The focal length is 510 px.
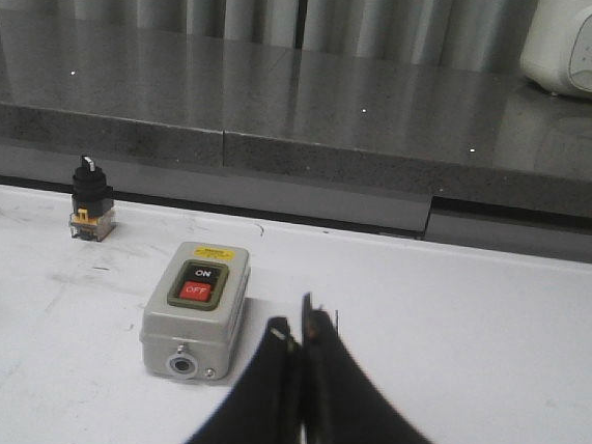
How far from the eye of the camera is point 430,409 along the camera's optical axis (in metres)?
0.343

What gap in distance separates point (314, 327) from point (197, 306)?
9.12 inches

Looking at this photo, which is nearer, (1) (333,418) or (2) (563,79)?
(1) (333,418)

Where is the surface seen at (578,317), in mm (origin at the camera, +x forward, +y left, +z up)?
(459, -249, -84)

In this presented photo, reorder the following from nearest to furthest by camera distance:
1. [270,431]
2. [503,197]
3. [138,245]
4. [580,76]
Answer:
[270,431] < [138,245] < [503,197] < [580,76]

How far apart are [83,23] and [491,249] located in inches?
35.73

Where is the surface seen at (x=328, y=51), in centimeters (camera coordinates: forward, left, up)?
(108.8, -6.9, 36.4)

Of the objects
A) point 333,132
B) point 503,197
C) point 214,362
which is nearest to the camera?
point 214,362

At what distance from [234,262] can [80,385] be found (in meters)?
0.129

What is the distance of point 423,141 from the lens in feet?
1.835

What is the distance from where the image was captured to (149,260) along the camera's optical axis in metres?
0.462

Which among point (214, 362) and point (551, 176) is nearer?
point (214, 362)

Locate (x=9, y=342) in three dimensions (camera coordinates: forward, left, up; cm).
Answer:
(35.3, 19.6, -8.3)

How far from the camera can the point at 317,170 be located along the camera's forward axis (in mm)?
523

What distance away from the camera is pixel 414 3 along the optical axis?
1.046 m

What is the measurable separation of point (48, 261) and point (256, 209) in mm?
216

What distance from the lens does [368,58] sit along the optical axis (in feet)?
3.451

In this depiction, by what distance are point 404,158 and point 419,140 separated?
65mm

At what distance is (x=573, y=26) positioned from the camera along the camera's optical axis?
773mm

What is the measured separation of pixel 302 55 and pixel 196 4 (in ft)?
0.838

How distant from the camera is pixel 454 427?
332 mm

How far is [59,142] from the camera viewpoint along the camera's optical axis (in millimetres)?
528
